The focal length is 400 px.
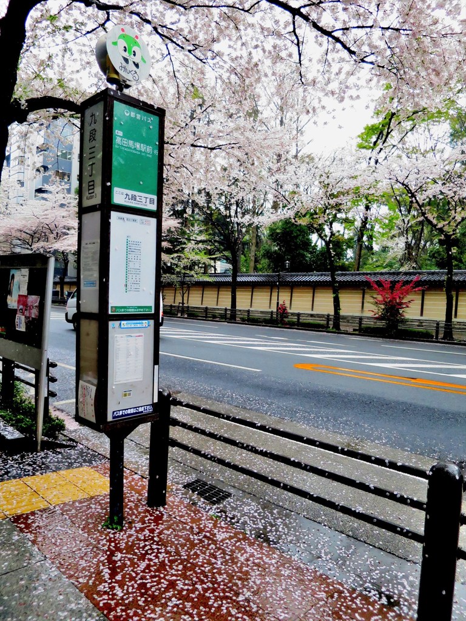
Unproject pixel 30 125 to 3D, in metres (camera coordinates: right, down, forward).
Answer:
(-4.88, -4.45, 9.59)

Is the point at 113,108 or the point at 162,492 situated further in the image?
the point at 162,492

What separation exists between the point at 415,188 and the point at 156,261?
21.4 meters

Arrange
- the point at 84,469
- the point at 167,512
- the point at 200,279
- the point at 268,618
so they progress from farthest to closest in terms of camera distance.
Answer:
the point at 200,279
the point at 84,469
the point at 167,512
the point at 268,618

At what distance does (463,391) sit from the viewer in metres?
8.56

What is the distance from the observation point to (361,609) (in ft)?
7.71

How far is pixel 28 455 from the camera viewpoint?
4.39 m

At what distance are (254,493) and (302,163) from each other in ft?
86.3

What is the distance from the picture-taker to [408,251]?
3073 centimetres

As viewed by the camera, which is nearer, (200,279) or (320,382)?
(320,382)

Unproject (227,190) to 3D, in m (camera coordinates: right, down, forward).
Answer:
(-0.34, -7.94, 26.45)

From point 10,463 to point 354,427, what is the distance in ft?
15.1

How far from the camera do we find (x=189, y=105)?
10953 mm

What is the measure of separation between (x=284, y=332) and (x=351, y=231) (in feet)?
66.1

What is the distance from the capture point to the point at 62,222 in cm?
3334

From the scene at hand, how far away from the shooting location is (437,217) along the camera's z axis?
25047 millimetres

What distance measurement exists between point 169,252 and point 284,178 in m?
11.4

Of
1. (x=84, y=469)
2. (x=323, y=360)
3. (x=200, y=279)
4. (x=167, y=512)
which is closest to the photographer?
(x=167, y=512)

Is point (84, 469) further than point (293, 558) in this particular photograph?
Yes

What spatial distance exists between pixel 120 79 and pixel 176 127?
25.5ft

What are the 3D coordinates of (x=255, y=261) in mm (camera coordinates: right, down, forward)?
(2259, -4850, 39656)

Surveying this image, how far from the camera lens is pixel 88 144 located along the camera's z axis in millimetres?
2857

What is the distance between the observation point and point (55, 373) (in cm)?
895
